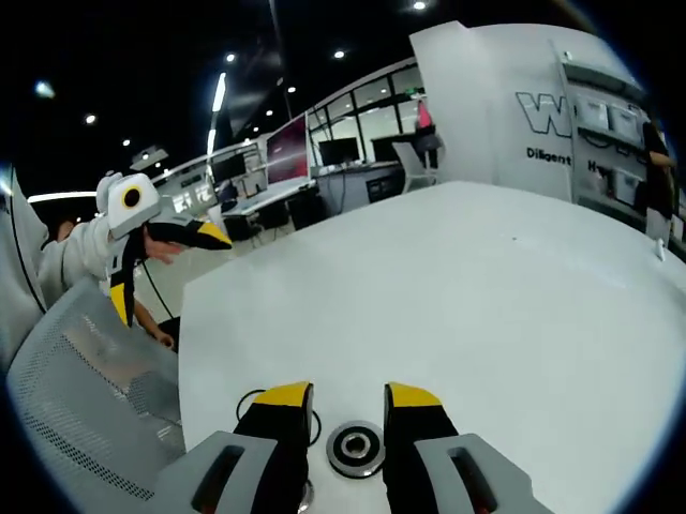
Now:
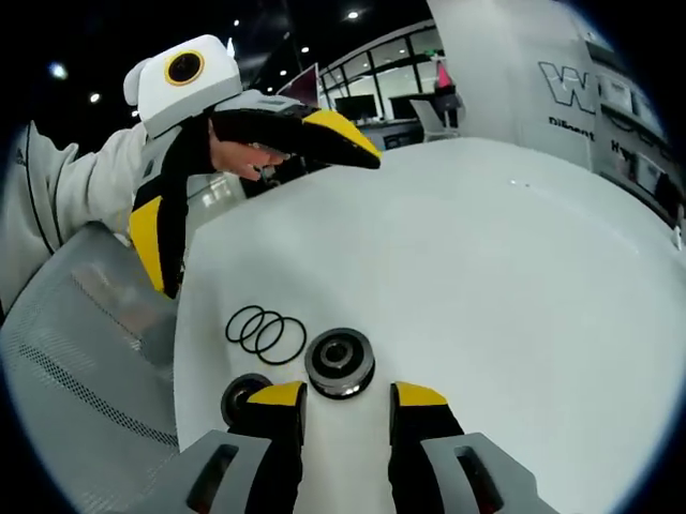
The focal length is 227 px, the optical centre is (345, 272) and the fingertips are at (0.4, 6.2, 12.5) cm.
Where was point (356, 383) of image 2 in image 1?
[374, 467]
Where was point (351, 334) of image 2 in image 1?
[367, 428]
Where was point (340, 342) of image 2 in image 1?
[358, 435]
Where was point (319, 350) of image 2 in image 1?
[340, 441]
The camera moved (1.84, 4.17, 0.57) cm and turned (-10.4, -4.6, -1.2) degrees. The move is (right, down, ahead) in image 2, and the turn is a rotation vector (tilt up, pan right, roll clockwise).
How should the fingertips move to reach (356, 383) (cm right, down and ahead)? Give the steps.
Match in image 1: (374, 467)
Lens distortion: too large to triangulate
Estimated depth ≈ 11.5 cm
Right of the camera ≈ 0.6 cm
Down from the camera ≈ 6.2 cm
From the fingertips = (right, down, depth) − fingertips = (0.6, 6.2, 11.5) − (0.4, 6.2, 12.5) = (0.2, 0.0, -1.0) cm
Would the fingertips close on that exact spot? yes
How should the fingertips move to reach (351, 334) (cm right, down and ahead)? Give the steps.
Match in image 1: (367, 428)
Lens distortion: too large to triangulate
Estimated depth ≈ 13.5 cm
Right of the camera = (x − centre x) × depth ÷ focal length = (351 − 345) × 13.5 ÷ 227 = 0.4 cm
Down from the camera = (y − centre y) × depth ÷ focal length = (334 − 272) × 13.5 ÷ 227 = 3.7 cm
From the fingertips = (right, down, depth) − fingertips = (0.4, 3.7, 13.5) − (0.4, 6.2, 12.5) = (0.0, -2.5, 1.0) cm
Would the fingertips close on that exact spot? no
